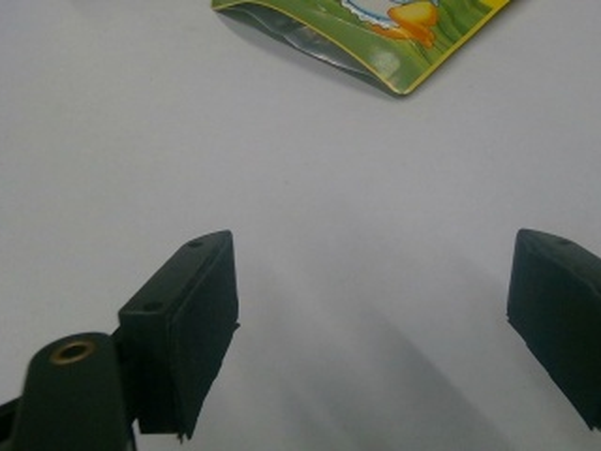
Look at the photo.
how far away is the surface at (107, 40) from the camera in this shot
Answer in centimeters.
About 23.7 cm
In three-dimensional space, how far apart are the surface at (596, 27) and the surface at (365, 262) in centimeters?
About 23.1 cm
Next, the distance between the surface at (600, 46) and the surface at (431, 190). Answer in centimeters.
About 16.6 cm
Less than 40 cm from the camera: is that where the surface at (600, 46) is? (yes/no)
Yes
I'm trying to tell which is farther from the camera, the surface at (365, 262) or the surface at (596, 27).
The surface at (596, 27)
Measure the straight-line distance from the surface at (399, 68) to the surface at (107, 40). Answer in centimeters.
About 16.3 cm
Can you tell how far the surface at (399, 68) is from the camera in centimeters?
About 19.7 cm
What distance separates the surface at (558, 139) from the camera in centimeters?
About 18.0 cm
